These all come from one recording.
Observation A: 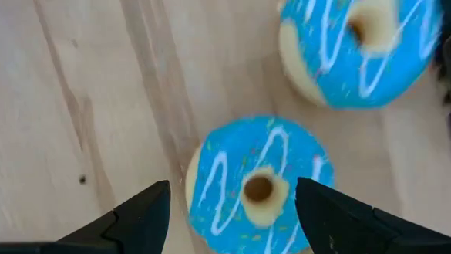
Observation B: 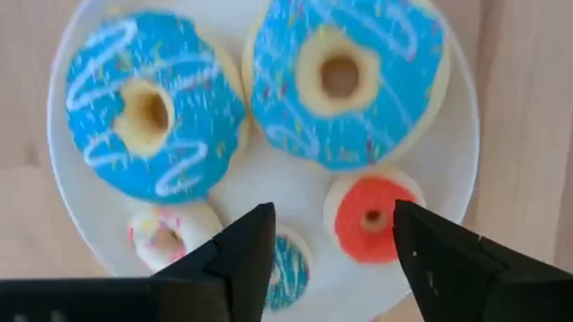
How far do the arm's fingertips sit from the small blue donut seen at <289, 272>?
around 0.063 m
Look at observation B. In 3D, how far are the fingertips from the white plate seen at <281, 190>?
around 0.053 m
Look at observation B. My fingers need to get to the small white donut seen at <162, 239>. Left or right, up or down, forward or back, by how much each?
0.079 m to the left, 0.033 m down and 0.028 m forward
